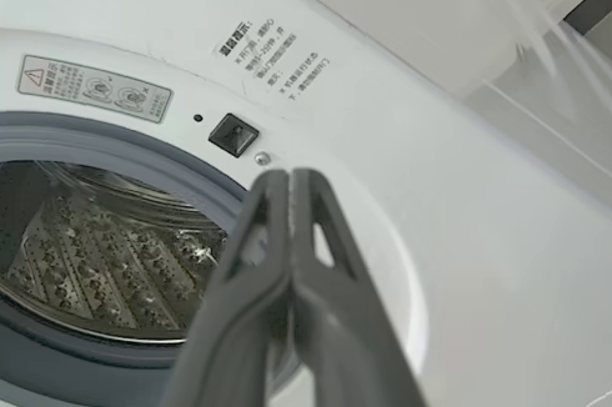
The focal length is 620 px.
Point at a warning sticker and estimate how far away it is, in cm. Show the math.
Pixel: (61, 80)
Opposite edges: (20, 72), (167, 104)
Apparent span = √((167 − 20)² + (104 − 72)²) = 150 px
Actual span ≈ 8.2 cm
Depth = focal length × actual span / apparent span = 620 × 8.2 / 150 = 33.9 cm
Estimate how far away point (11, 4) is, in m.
0.292
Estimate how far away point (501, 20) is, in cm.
54.4
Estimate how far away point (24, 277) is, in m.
0.750
